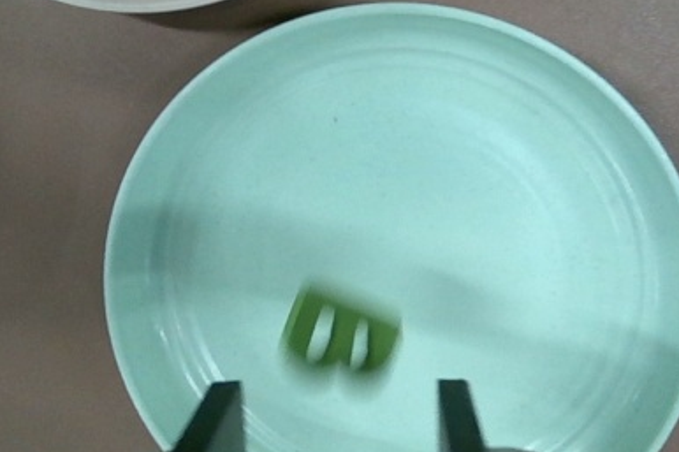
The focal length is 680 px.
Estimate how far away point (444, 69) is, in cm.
22.3
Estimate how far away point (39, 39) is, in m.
0.246
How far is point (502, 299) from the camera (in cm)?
24.1
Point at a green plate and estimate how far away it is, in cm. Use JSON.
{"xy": [412, 162], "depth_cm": 23.5}
